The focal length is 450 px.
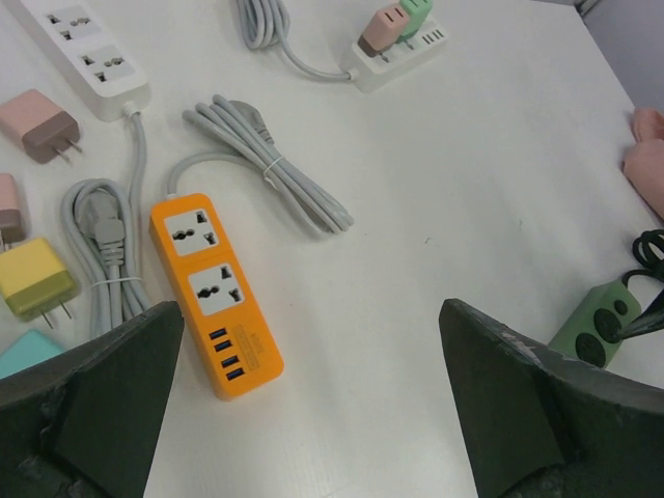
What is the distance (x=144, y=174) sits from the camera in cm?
37.8

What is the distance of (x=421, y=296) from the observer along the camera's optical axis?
0.436m

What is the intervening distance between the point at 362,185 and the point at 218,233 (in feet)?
0.570

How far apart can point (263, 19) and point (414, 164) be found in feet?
0.720

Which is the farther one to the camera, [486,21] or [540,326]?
[486,21]

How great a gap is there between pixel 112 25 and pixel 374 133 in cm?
28.4

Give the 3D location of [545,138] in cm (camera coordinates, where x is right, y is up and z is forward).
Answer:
(28.8, 15.0, 61.5)

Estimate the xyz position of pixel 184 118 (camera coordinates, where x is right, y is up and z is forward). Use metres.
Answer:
(-0.130, 0.114, 0.387)

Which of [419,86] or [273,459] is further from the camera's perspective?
[419,86]

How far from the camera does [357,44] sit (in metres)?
0.501

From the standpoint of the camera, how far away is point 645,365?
514mm

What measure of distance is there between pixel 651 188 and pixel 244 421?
0.629 meters

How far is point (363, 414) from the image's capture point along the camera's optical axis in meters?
0.369

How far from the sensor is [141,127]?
0.385m

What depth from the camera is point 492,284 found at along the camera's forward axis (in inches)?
18.71

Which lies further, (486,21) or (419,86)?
(486,21)

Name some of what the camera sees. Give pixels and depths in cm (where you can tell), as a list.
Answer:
- green plug (413,8)
- pink plug (381,28): 47.1 cm

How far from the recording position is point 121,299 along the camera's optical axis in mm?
316
